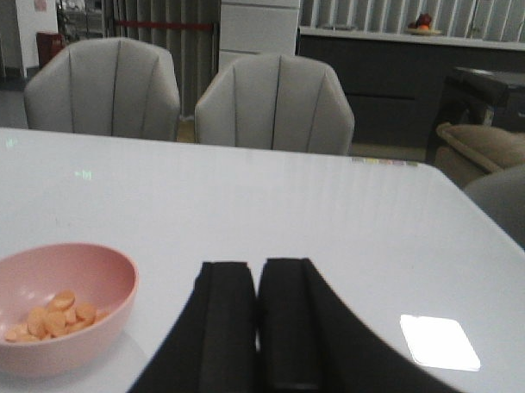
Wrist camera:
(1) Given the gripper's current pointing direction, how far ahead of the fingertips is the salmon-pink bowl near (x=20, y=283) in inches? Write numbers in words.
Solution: Nine inches.
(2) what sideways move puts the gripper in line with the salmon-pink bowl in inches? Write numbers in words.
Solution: Eight inches to the left.
